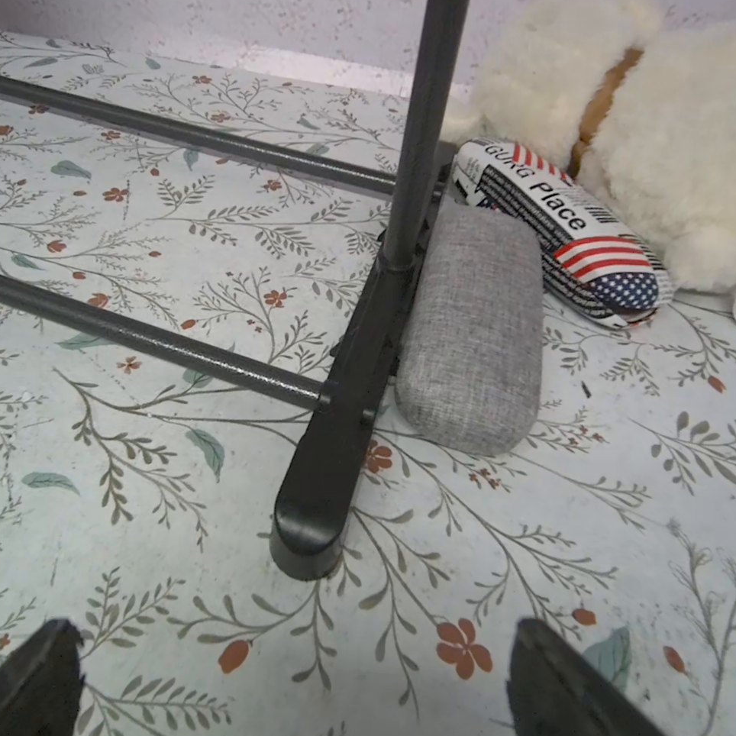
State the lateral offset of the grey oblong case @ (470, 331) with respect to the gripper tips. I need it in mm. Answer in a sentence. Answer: The lateral move that lines the hand up with the grey oblong case @ (470, 331) is 78 mm to the right.
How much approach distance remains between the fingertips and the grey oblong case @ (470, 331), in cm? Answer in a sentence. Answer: Along where the gripper points, the separation between its tips and the grey oblong case @ (470, 331) is 15.0 cm.
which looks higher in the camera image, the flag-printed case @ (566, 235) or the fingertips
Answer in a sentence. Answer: In the camera image, the flag-printed case @ (566, 235) appears higher than the fingertips.
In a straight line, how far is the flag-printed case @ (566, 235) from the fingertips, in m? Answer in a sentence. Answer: From the fingertips, the distance to the flag-printed case @ (566, 235) comes to 0.276 m.
